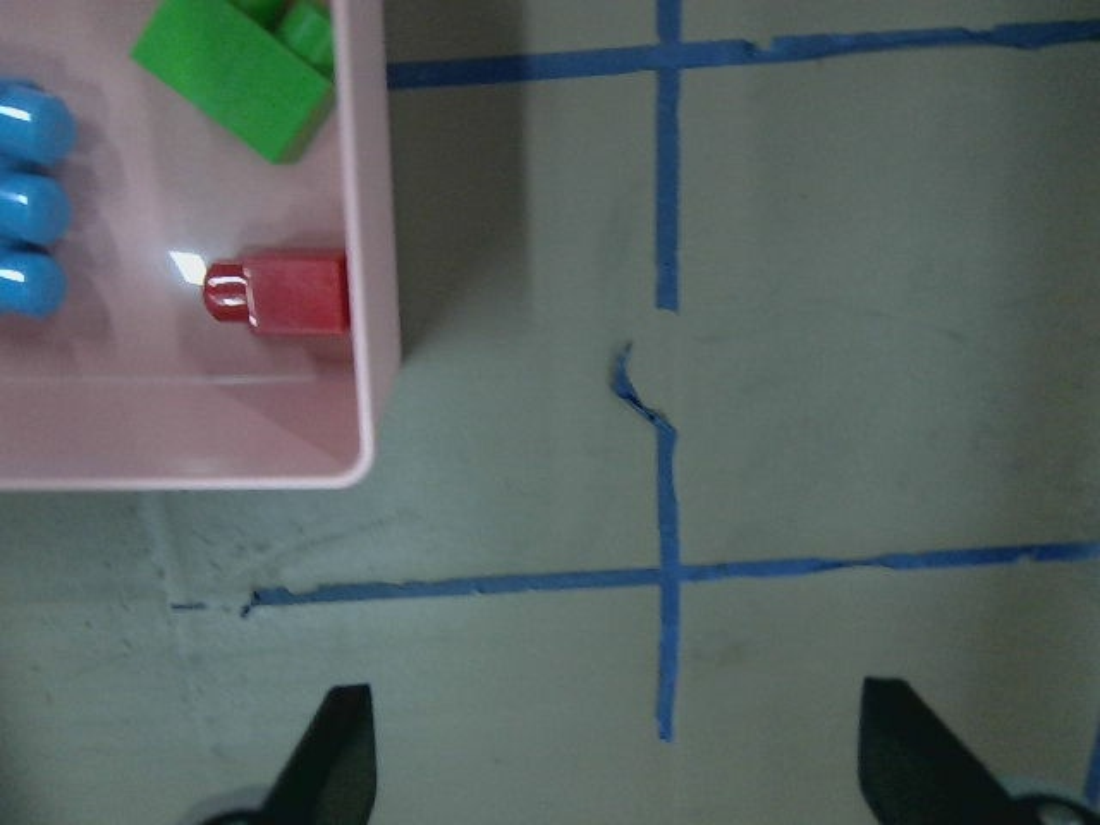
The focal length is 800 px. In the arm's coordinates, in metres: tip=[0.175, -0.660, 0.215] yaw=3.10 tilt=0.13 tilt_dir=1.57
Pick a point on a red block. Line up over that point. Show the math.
Red block: at (281, 291)
Where the gripper would land: (576, 422)
Error right in the picture ≈ -0.117 m
Error up in the picture ≈ 0.067 m
Picture right, in the arm's axes = (cos(yaw), sin(yaw)) = (cos(3.10), sin(3.10)) = (-0.999, 0.042)
Picture up, in the arm's axes = (-sin(yaw), cos(yaw)) = (-0.042, -0.999)
Move = error right × picture right + error up × picture up = -0.117 × (-0.999, 0.042) + 0.067 × (-0.042, -0.999) = (0.114, -0.072) m
Target = tip + move = (0.175, -0.660) + (0.114, -0.072) = (0.289, -0.732) m
Distance to move = √(0.114² + (-0.072)²) = 0.135 m
Lined up already (within 0.02 m)? 0.135 ≥ 0.02, so no
